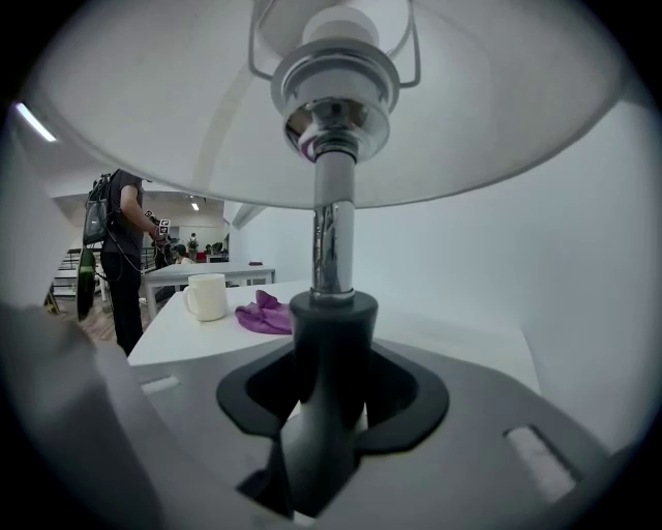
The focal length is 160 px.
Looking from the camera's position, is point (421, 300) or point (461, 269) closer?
point (461, 269)

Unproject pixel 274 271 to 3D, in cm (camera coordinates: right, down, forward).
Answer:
(-48.7, 8.1, 123.6)

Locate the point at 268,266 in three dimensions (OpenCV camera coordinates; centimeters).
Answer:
(-58.6, 4.2, 133.7)

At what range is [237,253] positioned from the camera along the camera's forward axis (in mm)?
2843

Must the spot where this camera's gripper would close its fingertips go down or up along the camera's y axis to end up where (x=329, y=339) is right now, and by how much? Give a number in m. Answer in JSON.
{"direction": "up", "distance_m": 0.021}

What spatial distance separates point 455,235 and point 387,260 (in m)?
0.202

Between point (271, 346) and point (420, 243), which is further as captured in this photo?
point (420, 243)

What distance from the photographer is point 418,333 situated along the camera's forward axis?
276 mm

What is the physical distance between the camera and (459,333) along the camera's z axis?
10.03 inches

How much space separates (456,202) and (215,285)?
565 mm

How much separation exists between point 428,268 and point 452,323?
0.147m

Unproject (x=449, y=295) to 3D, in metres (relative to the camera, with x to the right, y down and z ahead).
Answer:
(0.278, 0.081, 0.323)

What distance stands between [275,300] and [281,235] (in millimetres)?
835

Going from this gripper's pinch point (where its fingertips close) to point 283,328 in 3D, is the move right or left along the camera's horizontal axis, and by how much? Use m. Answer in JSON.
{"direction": "left", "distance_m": 0.083}

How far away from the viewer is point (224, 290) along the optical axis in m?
0.299

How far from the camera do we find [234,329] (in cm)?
26.0

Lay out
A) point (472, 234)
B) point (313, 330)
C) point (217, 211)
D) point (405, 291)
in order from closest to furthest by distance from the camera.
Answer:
1. point (313, 330)
2. point (472, 234)
3. point (405, 291)
4. point (217, 211)

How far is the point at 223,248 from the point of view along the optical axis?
3892 mm

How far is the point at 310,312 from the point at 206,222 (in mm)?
5025

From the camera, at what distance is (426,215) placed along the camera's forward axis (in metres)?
0.361

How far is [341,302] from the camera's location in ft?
0.231

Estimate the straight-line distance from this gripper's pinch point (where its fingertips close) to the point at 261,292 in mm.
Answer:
288

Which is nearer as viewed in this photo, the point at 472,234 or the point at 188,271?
the point at 472,234

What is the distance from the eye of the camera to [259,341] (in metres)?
0.237

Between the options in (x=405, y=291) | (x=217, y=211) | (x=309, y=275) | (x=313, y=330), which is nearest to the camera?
(x=313, y=330)

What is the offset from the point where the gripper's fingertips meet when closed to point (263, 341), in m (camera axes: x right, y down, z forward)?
(-0.115, 0.083, 0.132)

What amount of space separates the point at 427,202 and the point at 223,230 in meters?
4.867
